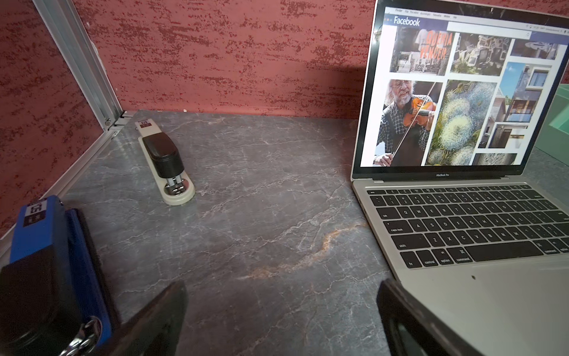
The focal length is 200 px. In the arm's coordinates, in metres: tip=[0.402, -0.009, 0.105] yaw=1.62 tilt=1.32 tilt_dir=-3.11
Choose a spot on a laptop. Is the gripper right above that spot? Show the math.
Laptop: at (467, 66)
Where the gripper would land: (271, 341)
Gap right in the image ≈ 0.237 m
Gap up in the image ≈ 0.247 m
Image right, in the arm's axes = (cos(yaw), sin(yaw)) = (cos(1.62), sin(1.62)) = (-0.049, 0.999)
Image up, in the arm's axes = (-sin(yaw), cos(yaw)) = (-0.999, -0.049)
Move = gap right × image right + gap up × image up = 0.237 × (-0.049, 0.999) + 0.247 × (-0.999, -0.049) = (-0.258, 0.225) m
Goal = tip + move = (0.402, -0.009) + (-0.258, 0.225) = (0.144, 0.216) m
Length of the move = √((-0.258)² + 0.225²) = 0.342 m
Lined up (within 0.02 m)? 0.342 ≥ 0.02, so no
